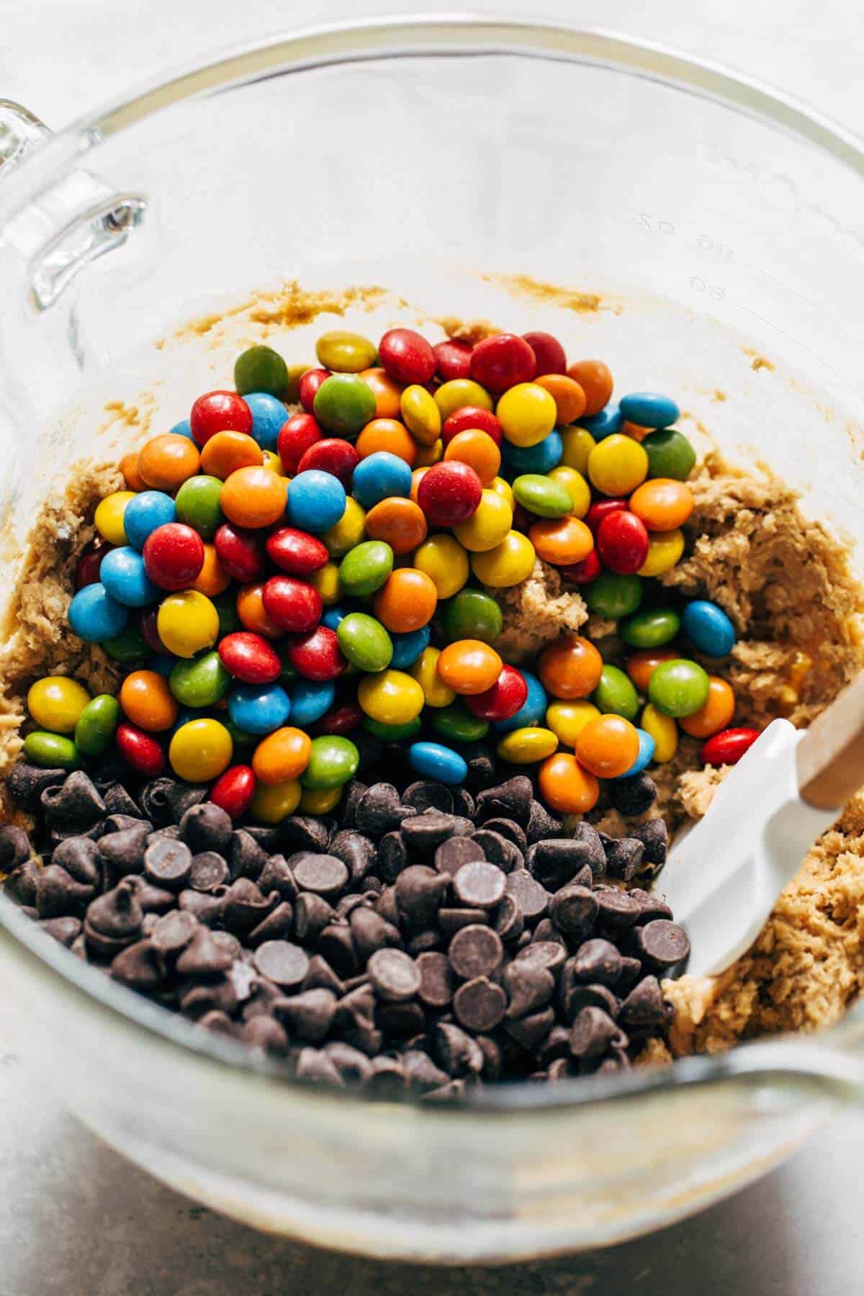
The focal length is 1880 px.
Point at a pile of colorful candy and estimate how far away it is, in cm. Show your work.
Location: (392, 578)
Opposite edges: (70, 625), (682, 537)
Apparent span = √((682 - 70)² + (625 - 537)²) = 618 px
Physical span ≈ 13.5 cm
Distance = focal length × physical span / apparent span = 1880 × 13.5 / 618 = 41.1 cm
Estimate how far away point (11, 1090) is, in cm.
41.2
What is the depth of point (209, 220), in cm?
43.5
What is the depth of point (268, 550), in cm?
40.5
